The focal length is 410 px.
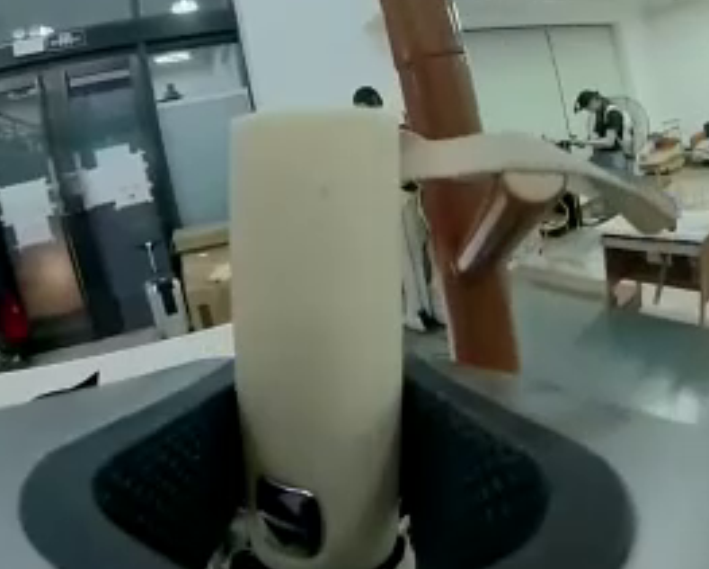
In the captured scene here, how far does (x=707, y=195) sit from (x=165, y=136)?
569.2 cm

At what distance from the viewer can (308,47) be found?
304.6cm

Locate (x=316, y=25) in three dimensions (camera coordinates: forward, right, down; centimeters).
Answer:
(301.8, -31.5, -221.4)

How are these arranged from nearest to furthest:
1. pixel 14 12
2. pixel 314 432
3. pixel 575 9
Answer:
pixel 314 432 < pixel 14 12 < pixel 575 9

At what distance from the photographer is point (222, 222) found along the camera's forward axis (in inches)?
136.19

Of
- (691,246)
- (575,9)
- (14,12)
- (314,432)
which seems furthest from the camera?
(575,9)

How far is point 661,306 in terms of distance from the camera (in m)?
2.049

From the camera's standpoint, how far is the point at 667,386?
155.8cm

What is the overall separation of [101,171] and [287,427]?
3.681 meters

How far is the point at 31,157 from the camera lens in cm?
270.9

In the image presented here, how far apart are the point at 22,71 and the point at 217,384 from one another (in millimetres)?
4002

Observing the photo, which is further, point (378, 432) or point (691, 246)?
point (691, 246)

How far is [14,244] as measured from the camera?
2831 millimetres

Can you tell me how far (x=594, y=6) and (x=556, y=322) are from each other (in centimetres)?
477.5

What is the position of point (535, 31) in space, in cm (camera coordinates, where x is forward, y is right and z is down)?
(404.4, 226.4, -291.3)

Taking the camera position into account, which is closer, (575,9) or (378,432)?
(378,432)

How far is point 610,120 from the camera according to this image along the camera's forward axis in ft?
10.419

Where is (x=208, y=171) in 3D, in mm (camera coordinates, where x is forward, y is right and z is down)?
(3323, -1280, -950)

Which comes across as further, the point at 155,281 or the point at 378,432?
the point at 155,281

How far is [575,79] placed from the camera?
4.421m

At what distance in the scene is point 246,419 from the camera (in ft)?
0.335

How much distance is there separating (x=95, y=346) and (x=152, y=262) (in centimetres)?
87.6

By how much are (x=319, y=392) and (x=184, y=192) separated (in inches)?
141.74
